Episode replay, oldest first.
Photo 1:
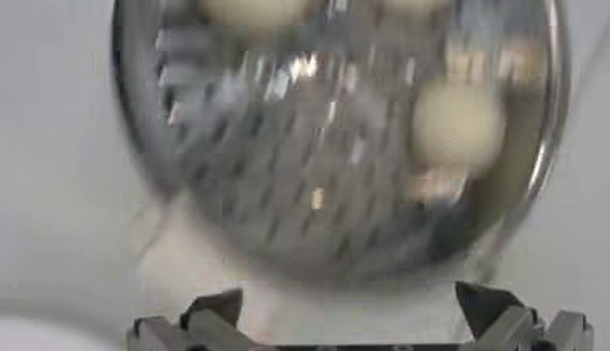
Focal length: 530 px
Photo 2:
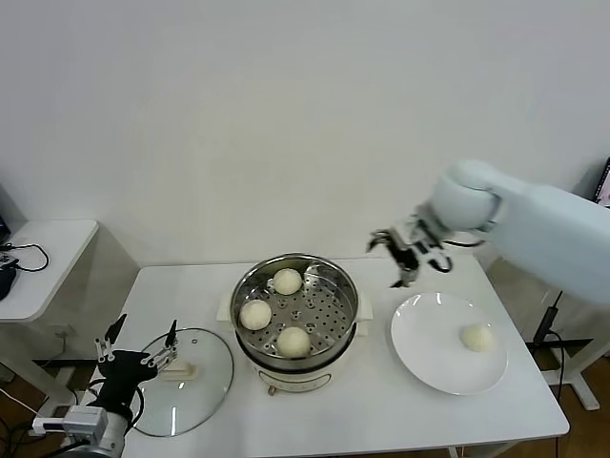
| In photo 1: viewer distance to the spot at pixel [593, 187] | 57.7 cm |
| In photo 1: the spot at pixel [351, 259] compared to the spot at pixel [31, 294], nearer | the spot at pixel [351, 259] |
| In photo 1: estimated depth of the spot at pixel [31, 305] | 43.2 cm |
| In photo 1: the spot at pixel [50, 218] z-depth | 43.8 cm |
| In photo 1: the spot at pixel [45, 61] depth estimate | 43.7 cm |
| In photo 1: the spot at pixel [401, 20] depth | 37.6 cm |
